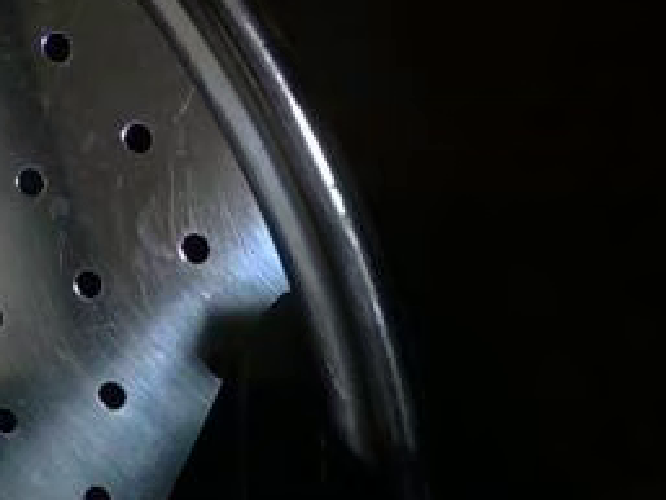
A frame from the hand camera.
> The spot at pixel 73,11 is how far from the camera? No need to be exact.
19 centimeters.
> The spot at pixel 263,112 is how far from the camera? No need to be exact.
9 centimeters.
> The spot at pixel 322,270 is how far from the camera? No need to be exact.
10 centimeters.
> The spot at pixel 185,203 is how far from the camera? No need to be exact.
18 centimeters.
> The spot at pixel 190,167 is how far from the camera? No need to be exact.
18 centimeters.
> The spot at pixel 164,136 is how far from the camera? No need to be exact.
18 centimeters.
